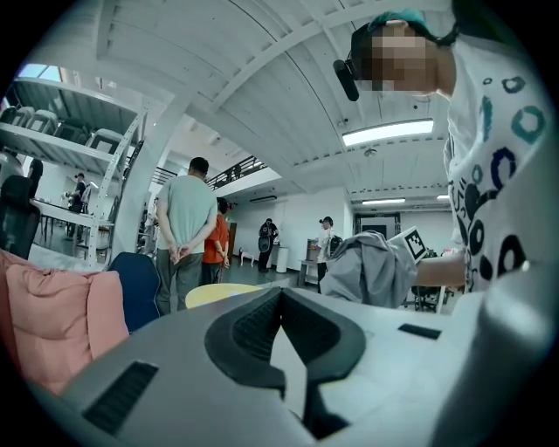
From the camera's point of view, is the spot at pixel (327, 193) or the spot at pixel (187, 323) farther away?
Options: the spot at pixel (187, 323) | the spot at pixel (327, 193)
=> the spot at pixel (327, 193)
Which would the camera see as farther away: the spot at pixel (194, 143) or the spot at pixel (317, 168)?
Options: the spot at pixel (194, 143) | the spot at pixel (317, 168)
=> the spot at pixel (194, 143)
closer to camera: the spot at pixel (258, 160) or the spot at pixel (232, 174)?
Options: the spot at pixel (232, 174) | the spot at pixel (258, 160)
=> the spot at pixel (258, 160)
